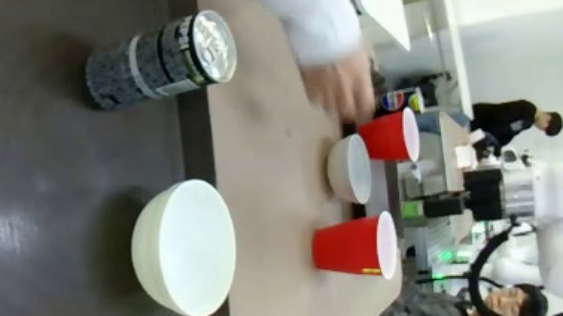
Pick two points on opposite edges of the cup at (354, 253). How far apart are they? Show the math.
Actual size ≈ 7.5 cm
Edges: (354, 221), (354, 273)
Size in pixels = 273 - 221 = 52 px
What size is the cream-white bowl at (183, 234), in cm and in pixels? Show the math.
Actual size ≈ 10.2 cm
Edges: (183, 182), (183, 313)
Size in pixels = 313 - 182 = 131 px
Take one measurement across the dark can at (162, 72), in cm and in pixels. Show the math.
Actual size ≈ 4.7 cm
Edges: (152, 32), (168, 95)
Size in pixels = sqrt((168 - 152)^2 + (95 - 32)^2) = 65 px
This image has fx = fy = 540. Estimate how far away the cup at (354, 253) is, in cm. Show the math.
Depth = focal length * actual size / size in pixels = 540 * 7.5 / 52 = 77.9 cm
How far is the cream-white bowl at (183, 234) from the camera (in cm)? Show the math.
Depth = focal length * actual size / size in pixels = 540 * 10.2 / 131 = 42.0 cm
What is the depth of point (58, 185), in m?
0.387
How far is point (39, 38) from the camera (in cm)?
38.4
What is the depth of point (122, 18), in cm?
47.2
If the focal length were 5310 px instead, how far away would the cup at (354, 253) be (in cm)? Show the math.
Depth = focal length * actual size / size in pixels = 5310 * 7.5 / 52 = 765.9 cm
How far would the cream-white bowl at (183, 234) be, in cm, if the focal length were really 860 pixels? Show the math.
Depth = focal length * actual size / size in pixels = 860 * 10.2 / 131 = 67.0 cm
